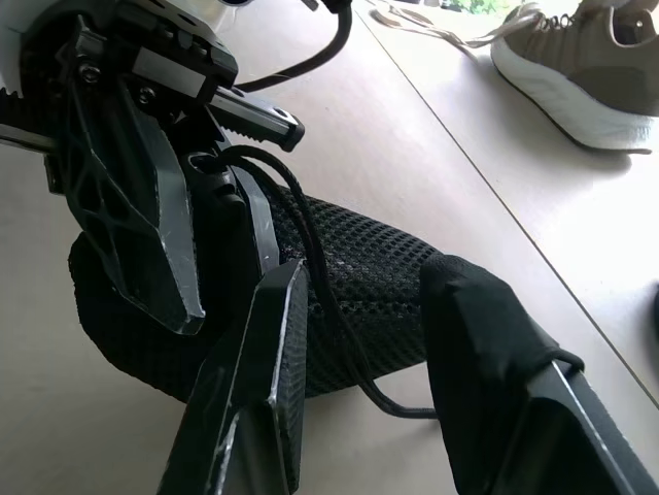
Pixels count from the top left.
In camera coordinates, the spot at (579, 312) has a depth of 0.237 metres.
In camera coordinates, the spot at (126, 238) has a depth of 0.088 metres.
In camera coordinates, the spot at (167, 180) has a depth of 0.090 metres.
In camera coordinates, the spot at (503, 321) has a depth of 0.064 metres.
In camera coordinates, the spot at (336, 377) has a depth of 0.126 metres.
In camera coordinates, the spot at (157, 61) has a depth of 0.109 metres.
